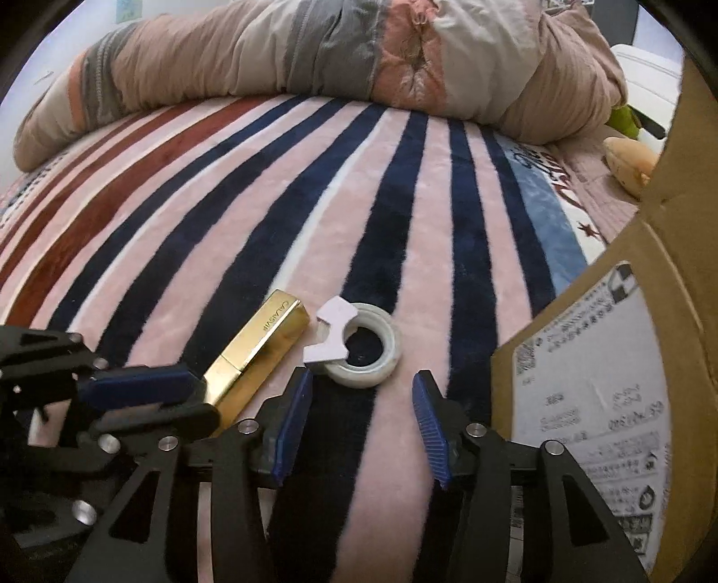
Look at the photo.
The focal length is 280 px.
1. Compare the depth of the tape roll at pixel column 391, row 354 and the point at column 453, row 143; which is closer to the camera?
The tape roll at pixel column 391, row 354 sits closer.
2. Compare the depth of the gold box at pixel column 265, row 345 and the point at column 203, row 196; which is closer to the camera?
The gold box at pixel column 265, row 345 sits closer.
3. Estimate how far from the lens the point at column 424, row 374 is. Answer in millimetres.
115 millimetres.
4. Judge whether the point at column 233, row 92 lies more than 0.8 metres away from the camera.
no
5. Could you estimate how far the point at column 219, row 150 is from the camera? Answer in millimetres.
Maybe 249 millimetres.
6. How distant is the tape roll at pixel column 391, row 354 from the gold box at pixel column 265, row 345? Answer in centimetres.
5.8 centimetres
